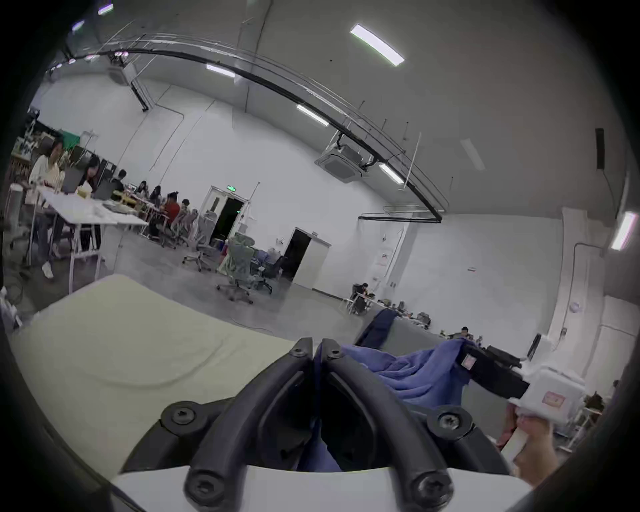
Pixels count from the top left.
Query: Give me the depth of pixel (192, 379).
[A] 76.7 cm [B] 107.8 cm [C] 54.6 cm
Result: [C] 54.6 cm
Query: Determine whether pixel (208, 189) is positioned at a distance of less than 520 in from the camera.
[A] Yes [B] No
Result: [A] Yes
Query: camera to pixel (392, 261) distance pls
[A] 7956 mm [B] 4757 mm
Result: [A] 7956 mm
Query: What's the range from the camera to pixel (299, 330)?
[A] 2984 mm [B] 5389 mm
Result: [A] 2984 mm
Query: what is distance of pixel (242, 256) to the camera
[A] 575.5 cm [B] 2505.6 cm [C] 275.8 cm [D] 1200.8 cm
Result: [C] 275.8 cm
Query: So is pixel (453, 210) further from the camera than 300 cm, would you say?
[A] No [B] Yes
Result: [B] Yes
